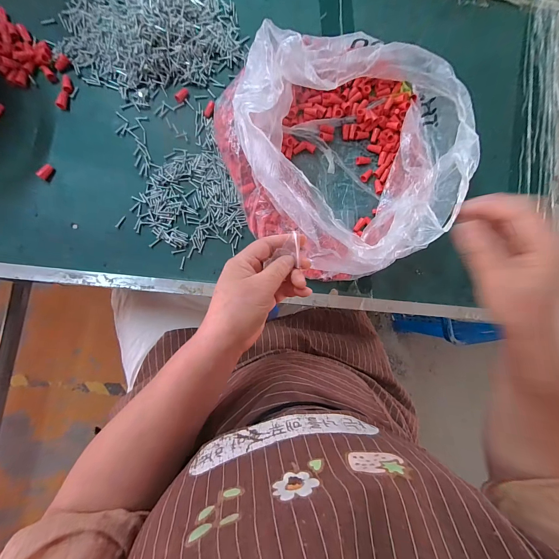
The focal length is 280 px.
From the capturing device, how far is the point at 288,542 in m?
0.145

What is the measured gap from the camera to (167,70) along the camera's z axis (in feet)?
1.389

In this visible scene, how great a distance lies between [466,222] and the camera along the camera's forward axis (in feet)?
0.819

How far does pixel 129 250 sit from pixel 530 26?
2.668 ft

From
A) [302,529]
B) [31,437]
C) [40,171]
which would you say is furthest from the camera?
[31,437]

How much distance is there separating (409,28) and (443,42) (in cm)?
6.7

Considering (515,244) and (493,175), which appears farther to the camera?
(493,175)

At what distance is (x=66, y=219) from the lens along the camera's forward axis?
0.404 m

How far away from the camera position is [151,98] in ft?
1.394

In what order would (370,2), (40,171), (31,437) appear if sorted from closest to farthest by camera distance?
1. (40,171)
2. (370,2)
3. (31,437)

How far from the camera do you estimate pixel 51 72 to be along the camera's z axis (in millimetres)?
403

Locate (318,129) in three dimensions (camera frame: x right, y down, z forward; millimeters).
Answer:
(62, -239, 441)

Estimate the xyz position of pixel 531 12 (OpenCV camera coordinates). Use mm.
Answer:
(467, -495, 515)

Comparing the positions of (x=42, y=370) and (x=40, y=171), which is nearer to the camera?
(x=40, y=171)

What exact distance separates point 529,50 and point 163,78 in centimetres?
65.3

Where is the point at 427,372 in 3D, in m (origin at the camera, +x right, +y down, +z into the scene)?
(0.689, 0.435, 1.297)

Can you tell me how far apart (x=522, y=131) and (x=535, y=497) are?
1.855ft

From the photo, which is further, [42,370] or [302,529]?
[42,370]

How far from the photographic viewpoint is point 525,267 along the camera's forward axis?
21.9 centimetres

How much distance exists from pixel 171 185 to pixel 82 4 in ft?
1.002

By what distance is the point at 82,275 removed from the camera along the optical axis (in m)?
0.403

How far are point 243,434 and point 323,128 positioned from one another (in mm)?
439

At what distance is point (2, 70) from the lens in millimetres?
392
